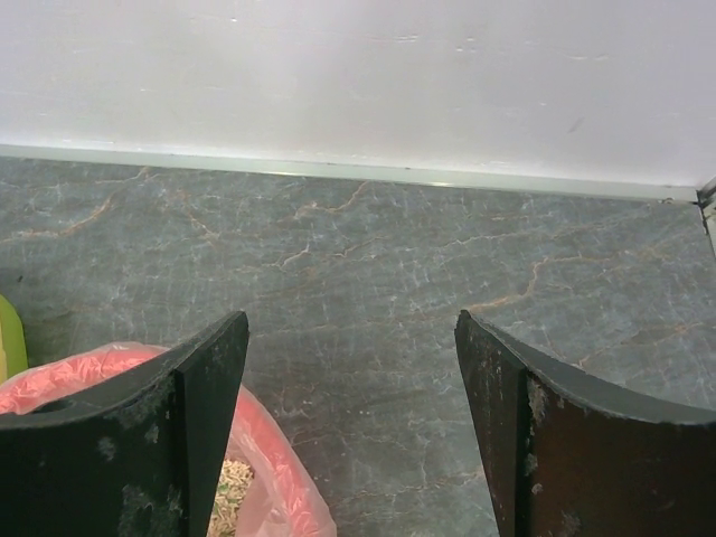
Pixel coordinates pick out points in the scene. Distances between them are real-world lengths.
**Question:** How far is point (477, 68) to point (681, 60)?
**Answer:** 190 millimetres

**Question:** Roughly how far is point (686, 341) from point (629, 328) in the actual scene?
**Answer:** 60 millimetres

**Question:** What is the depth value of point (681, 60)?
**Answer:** 413 millimetres

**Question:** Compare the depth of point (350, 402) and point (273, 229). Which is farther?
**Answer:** Point (273, 229)

